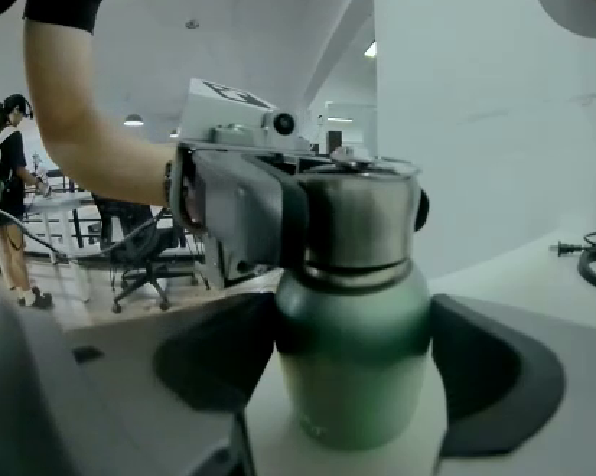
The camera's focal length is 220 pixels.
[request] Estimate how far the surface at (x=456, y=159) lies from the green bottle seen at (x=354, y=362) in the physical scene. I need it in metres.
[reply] 0.722m
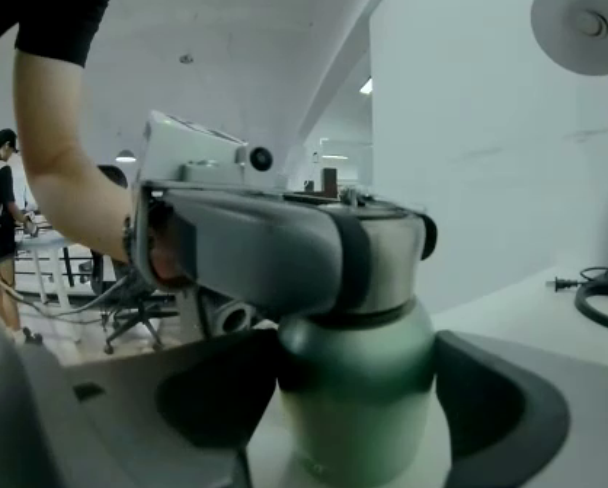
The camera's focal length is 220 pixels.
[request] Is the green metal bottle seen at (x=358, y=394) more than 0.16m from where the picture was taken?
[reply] No
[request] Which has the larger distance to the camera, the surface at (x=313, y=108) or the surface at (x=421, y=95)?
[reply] The surface at (x=313, y=108)
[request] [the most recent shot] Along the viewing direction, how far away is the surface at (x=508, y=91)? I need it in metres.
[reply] 0.327m
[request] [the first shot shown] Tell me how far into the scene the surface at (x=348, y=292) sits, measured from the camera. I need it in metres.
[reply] 0.087m
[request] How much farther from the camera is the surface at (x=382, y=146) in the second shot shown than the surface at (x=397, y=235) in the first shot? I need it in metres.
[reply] 0.921m
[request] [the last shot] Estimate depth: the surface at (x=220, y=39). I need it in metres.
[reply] 2.483m
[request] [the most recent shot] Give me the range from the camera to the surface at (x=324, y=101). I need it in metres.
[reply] 2.358m
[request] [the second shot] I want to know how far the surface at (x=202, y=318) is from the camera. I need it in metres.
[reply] 0.129m
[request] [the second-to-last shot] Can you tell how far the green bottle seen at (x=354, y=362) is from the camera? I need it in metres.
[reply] 0.090m
